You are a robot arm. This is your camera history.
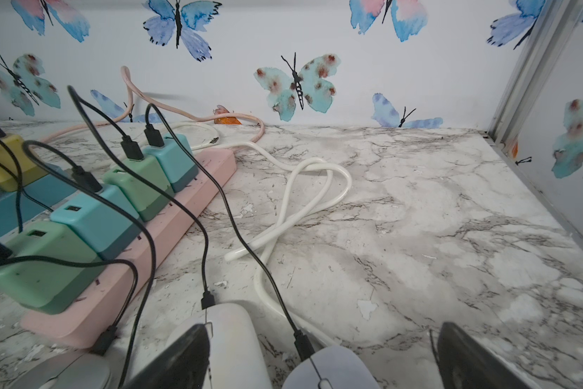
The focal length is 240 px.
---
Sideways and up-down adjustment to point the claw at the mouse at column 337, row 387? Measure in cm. right by 1.1, then down by 5.3
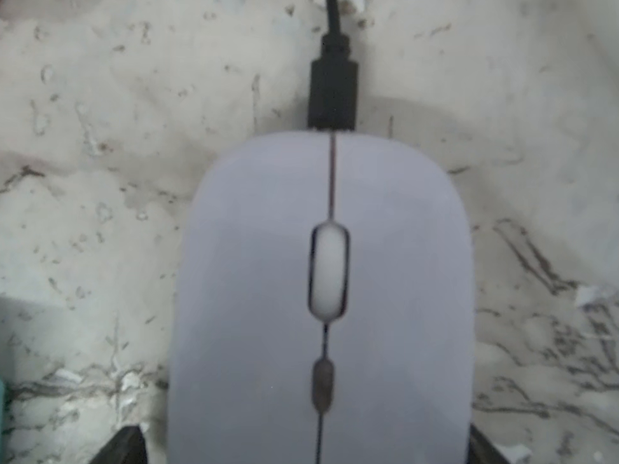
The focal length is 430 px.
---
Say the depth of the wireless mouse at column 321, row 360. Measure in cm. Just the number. 7.7
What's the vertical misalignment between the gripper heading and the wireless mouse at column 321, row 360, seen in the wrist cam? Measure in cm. up by 3.1
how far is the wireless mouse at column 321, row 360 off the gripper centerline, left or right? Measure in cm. right by 0.6
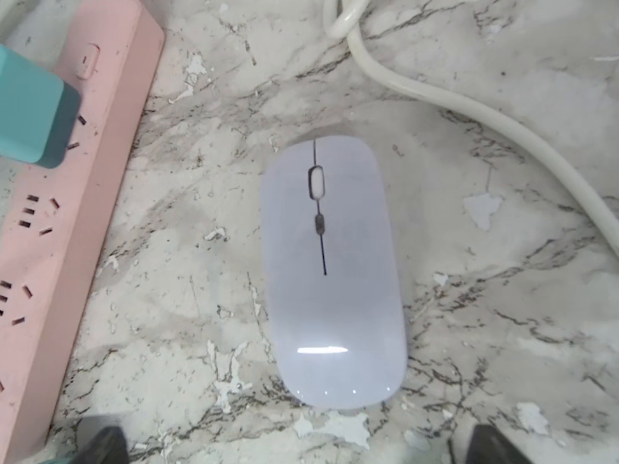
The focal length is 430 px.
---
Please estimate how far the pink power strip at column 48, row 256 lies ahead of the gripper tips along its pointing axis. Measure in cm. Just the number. 11.3
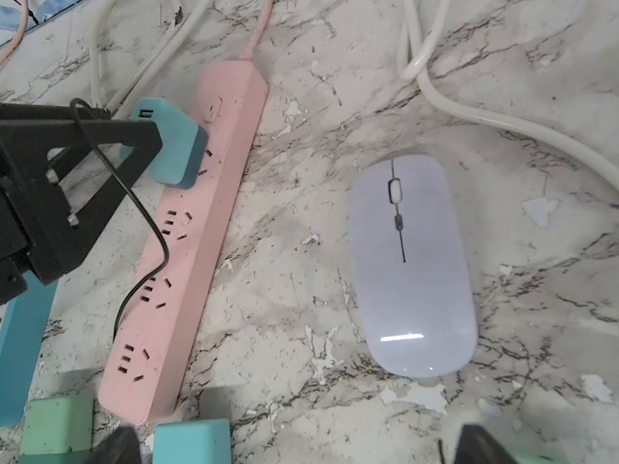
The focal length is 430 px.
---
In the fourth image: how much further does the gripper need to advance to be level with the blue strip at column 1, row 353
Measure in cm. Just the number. 17.1
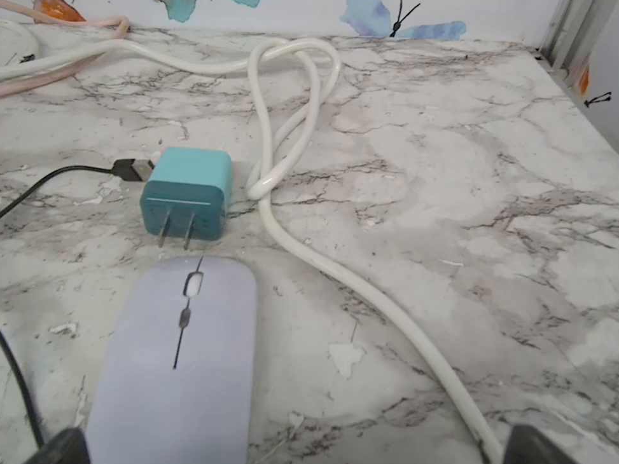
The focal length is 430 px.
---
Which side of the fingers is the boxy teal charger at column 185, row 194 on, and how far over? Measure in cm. left by 5.2
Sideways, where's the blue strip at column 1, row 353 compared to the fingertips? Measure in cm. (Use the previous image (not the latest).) left by 20.9
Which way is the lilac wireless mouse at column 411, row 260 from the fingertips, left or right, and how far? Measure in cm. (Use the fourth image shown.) right by 6.2
